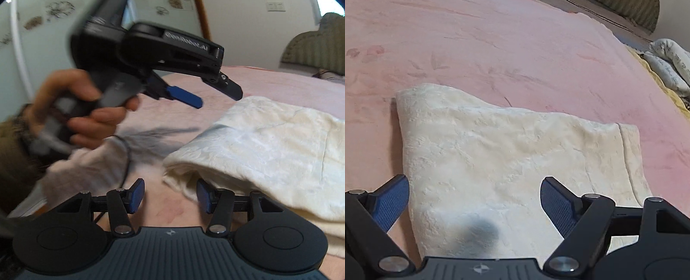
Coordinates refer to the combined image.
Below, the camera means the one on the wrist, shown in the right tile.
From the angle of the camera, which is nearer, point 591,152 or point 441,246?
point 441,246

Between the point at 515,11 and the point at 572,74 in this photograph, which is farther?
the point at 515,11

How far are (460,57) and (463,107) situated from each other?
0.14 metres

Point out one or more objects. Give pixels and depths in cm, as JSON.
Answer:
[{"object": "cream pants", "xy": [503, 155], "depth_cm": 24.0}]

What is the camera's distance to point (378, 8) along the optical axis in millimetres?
337

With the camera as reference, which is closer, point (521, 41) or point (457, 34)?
point (457, 34)

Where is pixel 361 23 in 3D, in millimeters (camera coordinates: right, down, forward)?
(-188, -141, 294)

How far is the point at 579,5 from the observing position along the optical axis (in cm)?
142.4

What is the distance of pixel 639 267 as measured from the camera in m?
0.06

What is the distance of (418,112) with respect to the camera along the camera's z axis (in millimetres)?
216

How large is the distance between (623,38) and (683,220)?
1.40m

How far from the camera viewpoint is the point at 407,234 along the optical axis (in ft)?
0.56

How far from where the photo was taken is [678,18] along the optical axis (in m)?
1.91

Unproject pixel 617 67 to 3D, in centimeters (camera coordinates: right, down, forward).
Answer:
(25.4, -17.2, 67.5)

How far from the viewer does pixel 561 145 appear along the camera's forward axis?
289 mm

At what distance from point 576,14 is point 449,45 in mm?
642

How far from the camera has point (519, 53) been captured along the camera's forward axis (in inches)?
17.54

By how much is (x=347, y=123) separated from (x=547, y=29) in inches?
19.86
